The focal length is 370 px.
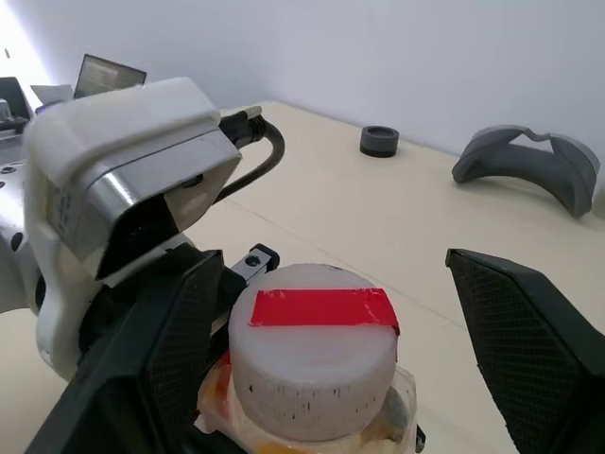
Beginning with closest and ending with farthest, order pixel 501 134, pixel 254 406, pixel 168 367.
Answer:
1. pixel 168 367
2. pixel 254 406
3. pixel 501 134

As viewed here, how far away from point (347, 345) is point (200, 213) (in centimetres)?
6.1

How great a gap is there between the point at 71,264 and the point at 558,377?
0.119 meters

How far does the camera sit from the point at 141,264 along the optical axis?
0.386 feet

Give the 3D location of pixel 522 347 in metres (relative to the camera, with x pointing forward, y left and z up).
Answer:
(0.070, -0.043, -0.023)

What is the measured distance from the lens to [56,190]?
0.085 meters

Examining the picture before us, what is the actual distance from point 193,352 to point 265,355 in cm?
1.8

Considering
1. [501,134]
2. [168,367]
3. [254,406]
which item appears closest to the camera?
[168,367]

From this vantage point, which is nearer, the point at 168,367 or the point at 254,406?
the point at 168,367

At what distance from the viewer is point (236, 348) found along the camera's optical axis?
0.090m

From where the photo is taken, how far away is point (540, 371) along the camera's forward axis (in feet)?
0.214

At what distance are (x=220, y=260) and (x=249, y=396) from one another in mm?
34

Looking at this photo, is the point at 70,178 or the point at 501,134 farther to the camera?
the point at 501,134

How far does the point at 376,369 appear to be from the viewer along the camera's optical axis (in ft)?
0.284

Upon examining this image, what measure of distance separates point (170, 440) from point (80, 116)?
68 mm

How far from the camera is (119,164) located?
82 mm

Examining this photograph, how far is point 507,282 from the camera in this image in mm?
76

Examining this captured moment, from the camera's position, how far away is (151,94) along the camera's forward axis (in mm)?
92

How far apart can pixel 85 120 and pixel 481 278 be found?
0.312ft

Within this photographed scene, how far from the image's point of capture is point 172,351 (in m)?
0.066

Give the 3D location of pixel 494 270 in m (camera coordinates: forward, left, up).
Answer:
(0.080, -0.043, -0.010)

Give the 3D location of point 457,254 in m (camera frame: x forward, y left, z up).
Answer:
(0.095, -0.041, -0.008)

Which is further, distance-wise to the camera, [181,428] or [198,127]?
[198,127]
